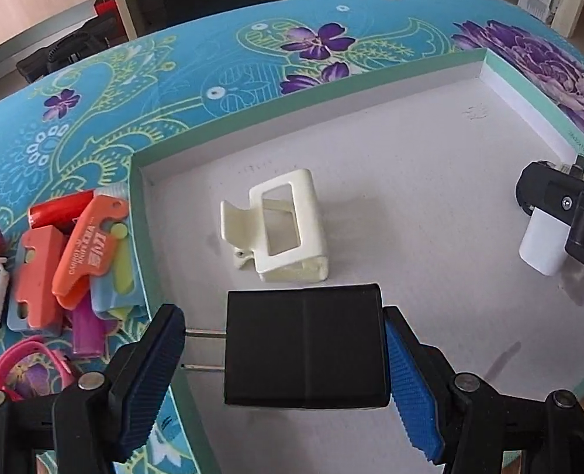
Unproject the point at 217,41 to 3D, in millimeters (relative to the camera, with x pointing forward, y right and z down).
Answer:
(296, -69, -184)

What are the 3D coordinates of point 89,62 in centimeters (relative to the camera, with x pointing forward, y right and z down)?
(29.8, -21.1, -18.0)

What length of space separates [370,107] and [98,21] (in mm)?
1198

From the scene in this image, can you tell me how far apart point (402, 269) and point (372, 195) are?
0.162 ft

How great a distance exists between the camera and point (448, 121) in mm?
236

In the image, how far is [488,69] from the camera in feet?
0.817

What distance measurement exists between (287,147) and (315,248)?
0.097 metres

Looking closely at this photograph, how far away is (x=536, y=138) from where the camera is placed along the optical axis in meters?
0.225

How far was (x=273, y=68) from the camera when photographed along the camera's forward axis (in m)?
0.273

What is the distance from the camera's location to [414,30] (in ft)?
0.969

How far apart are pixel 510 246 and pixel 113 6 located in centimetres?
145.9

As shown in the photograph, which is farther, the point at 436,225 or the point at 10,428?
the point at 436,225

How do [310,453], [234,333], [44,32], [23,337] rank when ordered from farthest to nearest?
[44,32], [23,337], [310,453], [234,333]

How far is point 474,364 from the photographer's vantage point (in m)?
0.155

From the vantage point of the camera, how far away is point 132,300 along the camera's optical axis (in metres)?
0.169

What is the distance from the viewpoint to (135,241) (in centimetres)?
16.9

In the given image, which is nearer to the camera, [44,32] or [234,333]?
[234,333]

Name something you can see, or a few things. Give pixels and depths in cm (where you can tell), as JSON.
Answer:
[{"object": "black charger plug", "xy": [303, 347], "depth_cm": 10.5}, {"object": "cream hair clip", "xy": [283, 226], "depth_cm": 17.4}, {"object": "pink band", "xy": [30, 367]}, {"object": "white tray", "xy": [420, 177], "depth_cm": 21.2}, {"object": "white plug", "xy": [542, 242], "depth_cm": 14.5}]
